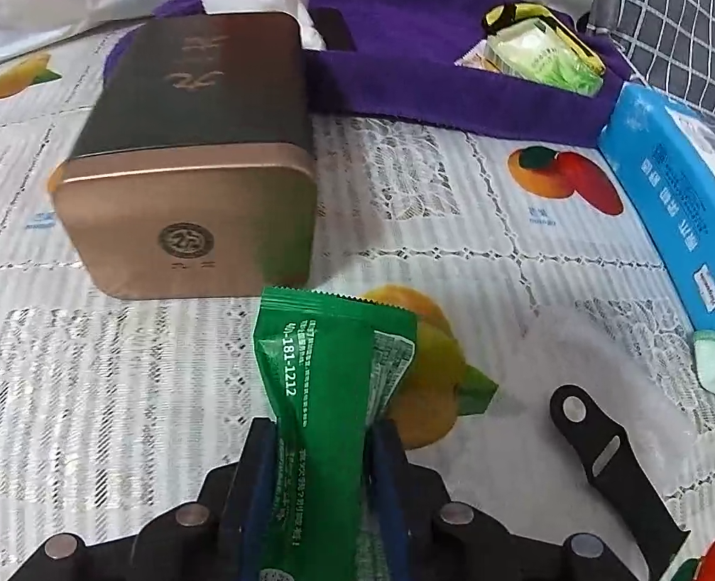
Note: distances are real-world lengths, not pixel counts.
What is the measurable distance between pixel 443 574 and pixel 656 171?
0.249 meters

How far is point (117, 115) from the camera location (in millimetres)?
117

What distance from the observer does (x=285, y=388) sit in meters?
0.121

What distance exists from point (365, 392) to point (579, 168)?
0.214 meters

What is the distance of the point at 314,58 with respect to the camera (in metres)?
0.199

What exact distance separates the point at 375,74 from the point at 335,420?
0.583ft

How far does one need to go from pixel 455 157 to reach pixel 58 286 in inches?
7.94

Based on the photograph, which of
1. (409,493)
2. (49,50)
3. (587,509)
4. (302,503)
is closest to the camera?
(409,493)

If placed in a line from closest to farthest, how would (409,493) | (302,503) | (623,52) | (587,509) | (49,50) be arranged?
(409,493) < (302,503) < (587,509) < (49,50) < (623,52)

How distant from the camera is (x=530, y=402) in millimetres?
150

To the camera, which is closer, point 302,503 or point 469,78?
point 302,503

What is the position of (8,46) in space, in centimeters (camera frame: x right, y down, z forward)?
(-29.4, -22.3, 24.2)

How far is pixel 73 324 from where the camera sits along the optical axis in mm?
140

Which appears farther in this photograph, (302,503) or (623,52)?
(623,52)

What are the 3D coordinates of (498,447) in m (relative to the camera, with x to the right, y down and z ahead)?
(0.049, 0.053, 0.139)

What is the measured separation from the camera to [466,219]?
0.200 meters

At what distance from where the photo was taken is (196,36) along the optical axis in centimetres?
15.1

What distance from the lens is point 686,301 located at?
0.194 metres

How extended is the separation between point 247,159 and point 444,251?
101mm

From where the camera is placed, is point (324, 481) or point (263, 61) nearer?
point (324, 481)

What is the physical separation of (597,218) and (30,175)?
314 millimetres

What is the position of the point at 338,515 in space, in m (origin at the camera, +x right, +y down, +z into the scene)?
(-0.004, 0.059, 0.104)

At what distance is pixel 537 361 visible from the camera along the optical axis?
0.161 metres
